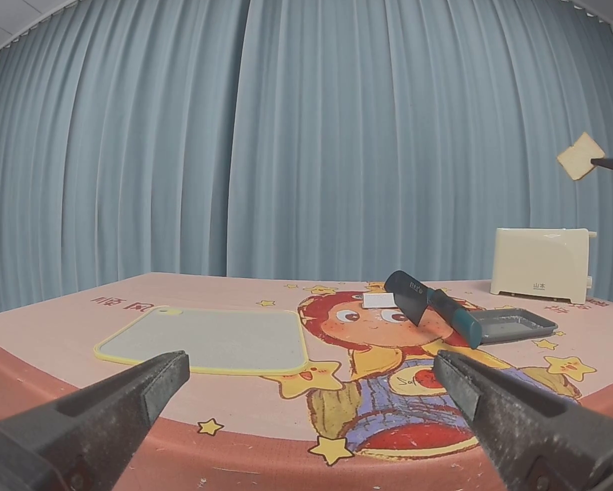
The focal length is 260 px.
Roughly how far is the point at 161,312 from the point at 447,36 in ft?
5.88

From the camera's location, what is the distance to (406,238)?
118.7 centimetres

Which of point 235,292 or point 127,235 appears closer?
point 235,292

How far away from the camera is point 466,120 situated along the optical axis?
1.13 meters

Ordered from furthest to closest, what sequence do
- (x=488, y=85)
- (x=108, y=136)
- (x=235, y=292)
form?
(x=108, y=136) → (x=488, y=85) → (x=235, y=292)

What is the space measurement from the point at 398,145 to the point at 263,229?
0.76 m

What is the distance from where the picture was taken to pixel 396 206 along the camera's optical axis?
117.1cm

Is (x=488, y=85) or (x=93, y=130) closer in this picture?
(x=488, y=85)

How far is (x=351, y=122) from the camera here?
3.779 feet

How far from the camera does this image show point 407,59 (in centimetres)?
112.6

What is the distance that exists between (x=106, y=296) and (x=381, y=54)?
1531 millimetres

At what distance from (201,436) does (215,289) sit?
451 mm

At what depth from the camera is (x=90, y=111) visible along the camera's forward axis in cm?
119.1

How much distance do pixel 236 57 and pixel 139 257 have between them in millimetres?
1196

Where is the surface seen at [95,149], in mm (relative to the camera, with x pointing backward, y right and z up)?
(-1214, -1263, 556)

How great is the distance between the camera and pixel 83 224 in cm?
126.2

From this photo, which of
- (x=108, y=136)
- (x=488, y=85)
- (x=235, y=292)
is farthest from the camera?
(x=108, y=136)

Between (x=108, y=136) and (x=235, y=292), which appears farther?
(x=108, y=136)

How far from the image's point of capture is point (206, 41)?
113.0cm

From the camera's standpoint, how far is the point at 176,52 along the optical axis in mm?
1145

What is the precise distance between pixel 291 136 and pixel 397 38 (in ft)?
2.69

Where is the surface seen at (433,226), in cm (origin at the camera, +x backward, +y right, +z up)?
(-117.9, 61.2, 8.8)

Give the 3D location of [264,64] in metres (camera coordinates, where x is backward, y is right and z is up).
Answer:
(-1.143, -0.216, 0.928)
